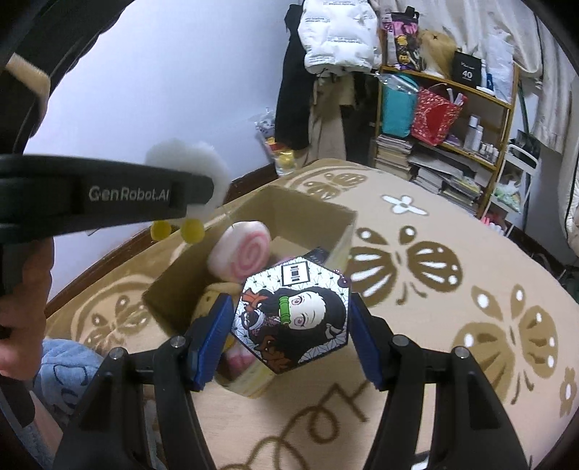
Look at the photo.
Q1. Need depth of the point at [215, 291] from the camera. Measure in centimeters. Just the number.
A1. 24

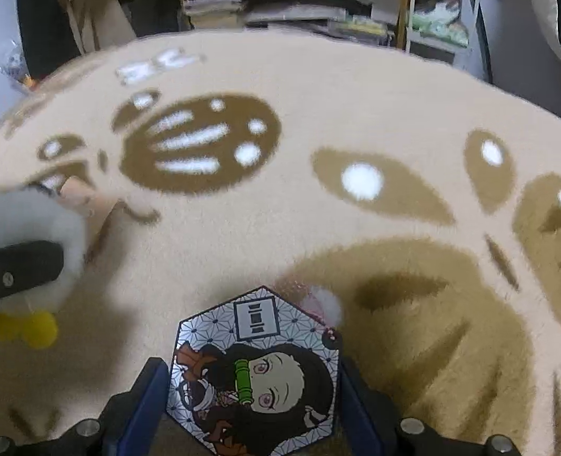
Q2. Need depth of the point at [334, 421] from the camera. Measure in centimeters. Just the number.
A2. 9

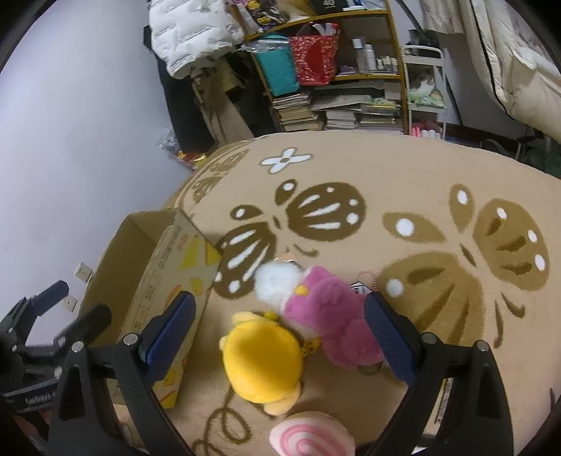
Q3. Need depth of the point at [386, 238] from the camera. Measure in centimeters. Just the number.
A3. 25

